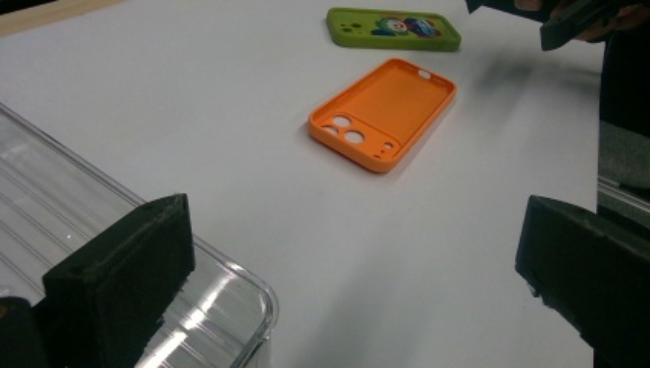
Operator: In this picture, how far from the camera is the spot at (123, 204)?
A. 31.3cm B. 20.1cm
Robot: B
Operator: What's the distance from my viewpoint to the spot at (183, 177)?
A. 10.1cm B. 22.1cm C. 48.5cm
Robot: B
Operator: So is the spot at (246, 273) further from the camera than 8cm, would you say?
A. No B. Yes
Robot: B
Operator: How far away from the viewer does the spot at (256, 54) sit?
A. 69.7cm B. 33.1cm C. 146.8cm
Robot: B
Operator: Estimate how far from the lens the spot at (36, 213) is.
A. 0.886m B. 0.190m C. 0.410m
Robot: B
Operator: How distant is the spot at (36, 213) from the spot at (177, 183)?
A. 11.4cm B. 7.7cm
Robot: B
